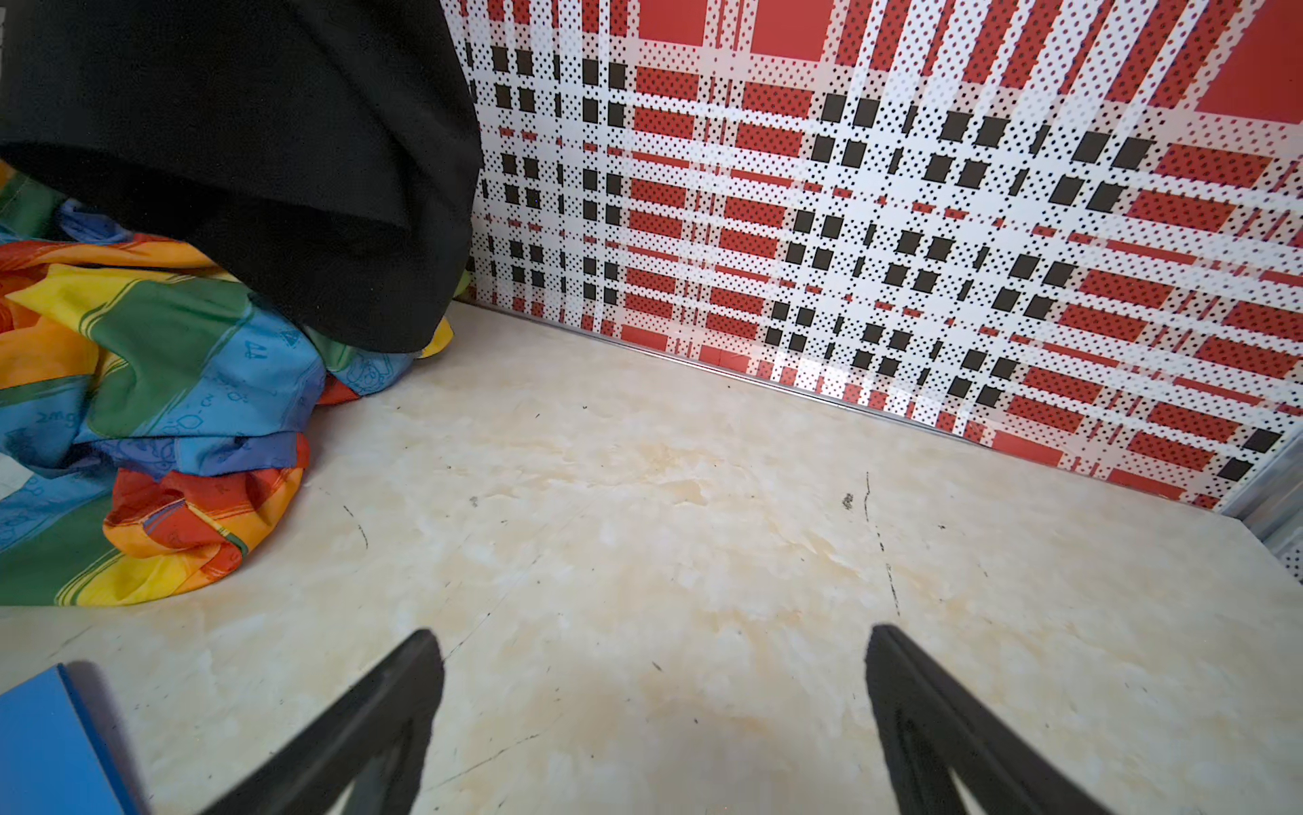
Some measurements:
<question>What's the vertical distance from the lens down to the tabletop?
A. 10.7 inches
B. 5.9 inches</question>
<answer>A</answer>
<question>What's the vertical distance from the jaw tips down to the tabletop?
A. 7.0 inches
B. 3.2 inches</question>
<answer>A</answer>
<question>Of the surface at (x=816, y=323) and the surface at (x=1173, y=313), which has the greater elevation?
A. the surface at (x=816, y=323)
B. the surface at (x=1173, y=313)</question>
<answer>B</answer>
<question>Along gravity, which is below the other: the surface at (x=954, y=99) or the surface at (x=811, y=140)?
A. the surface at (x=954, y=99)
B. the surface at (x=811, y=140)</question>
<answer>B</answer>
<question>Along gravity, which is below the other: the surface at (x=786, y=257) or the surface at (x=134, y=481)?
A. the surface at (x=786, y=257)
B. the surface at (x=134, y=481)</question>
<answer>B</answer>
